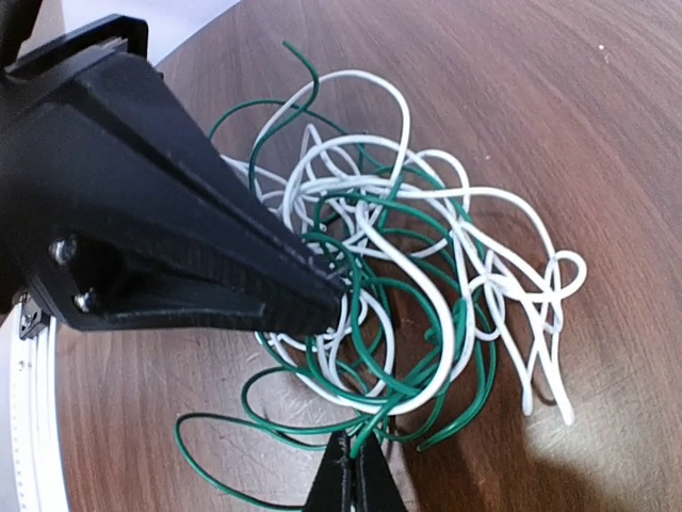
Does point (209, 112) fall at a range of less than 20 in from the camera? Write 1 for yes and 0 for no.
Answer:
1
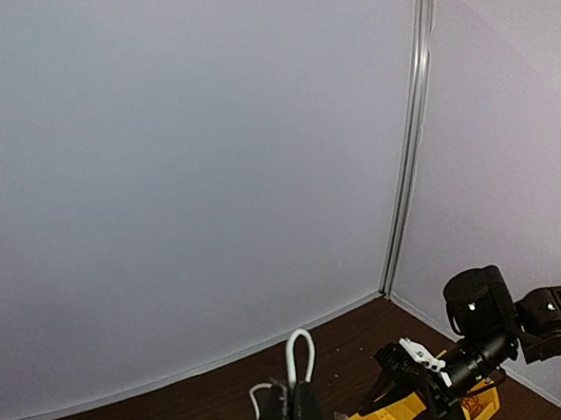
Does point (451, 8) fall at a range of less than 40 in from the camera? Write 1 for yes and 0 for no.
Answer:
1
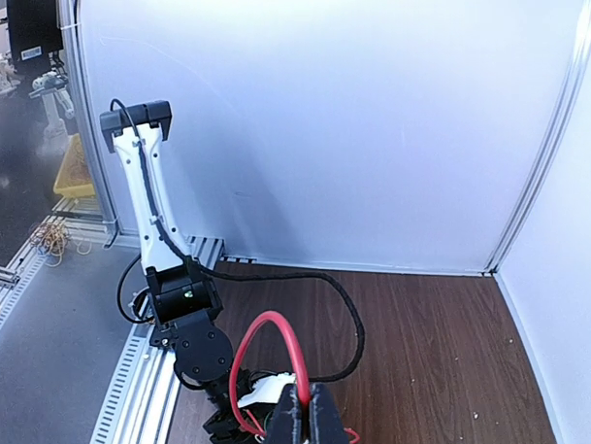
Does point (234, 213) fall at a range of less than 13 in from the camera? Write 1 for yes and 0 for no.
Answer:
0
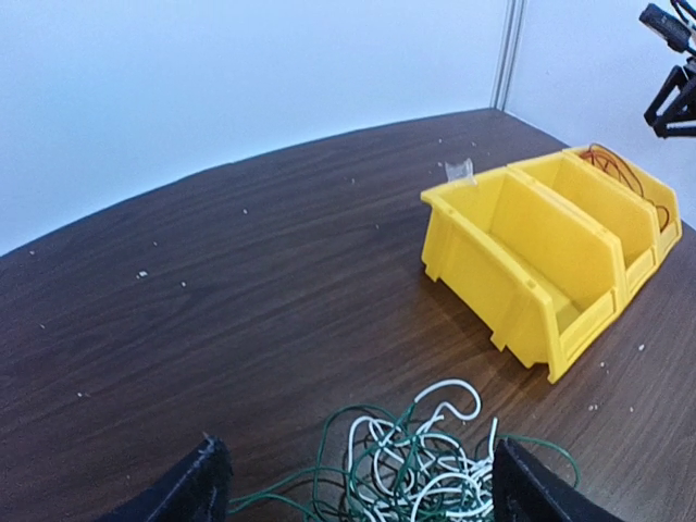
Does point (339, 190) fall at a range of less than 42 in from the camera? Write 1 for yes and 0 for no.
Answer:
1
